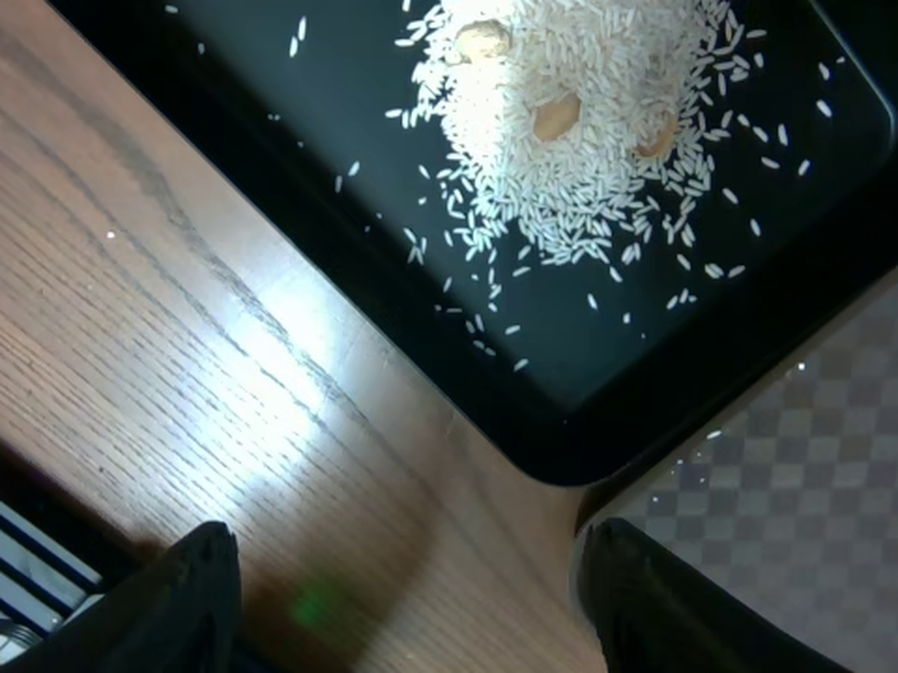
**Relative to the gripper, how far over to the left or right is the black tray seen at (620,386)? Measure in inches. Positive means right.**
+3.4

**How far in the gripper's pointing direction does the black tray lie beyond the fingertips? Measure in inches.**
5.4

